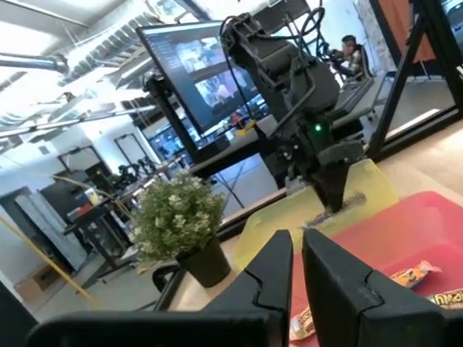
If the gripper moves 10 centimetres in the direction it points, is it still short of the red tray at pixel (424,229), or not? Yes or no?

yes

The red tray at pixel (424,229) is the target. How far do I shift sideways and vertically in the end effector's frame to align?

right: 7.0 inches / down: 5.0 inches

